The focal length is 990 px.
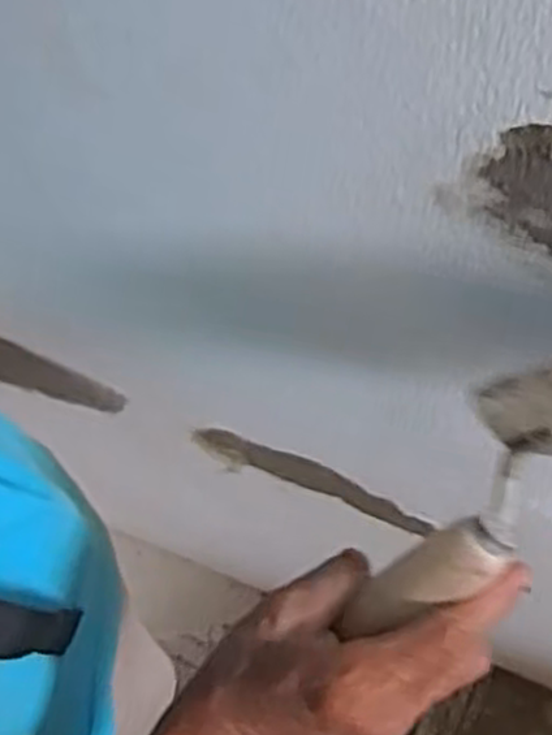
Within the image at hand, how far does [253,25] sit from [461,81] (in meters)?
0.07

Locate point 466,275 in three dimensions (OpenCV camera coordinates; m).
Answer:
(0.073, -0.034, 0.374)

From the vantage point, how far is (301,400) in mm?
581

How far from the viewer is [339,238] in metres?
0.40

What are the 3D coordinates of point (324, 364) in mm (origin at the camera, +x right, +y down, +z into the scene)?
(26, 0, 513)

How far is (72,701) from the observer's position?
0.49 m

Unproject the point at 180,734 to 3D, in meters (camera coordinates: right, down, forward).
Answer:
(-0.040, 0.154, 0.406)

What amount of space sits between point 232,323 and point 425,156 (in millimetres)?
214

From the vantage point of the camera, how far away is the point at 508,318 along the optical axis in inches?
15.17

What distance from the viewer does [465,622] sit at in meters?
0.38

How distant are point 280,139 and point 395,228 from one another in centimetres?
5.2

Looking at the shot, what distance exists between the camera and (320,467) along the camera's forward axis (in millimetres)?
670

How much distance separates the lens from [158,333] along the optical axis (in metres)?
0.58

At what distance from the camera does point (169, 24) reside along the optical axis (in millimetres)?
328

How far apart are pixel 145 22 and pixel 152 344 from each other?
0.29 meters

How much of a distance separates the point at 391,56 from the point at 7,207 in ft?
0.94

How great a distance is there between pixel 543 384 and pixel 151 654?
485 mm

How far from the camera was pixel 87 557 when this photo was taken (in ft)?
1.71
